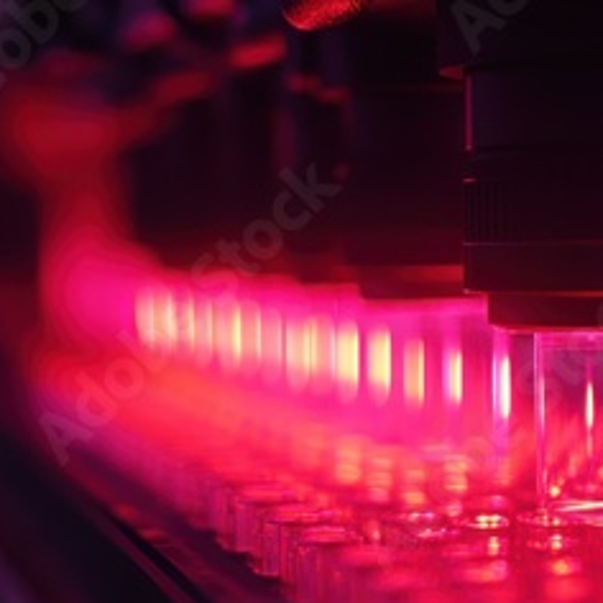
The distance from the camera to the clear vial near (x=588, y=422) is 0.39 m.
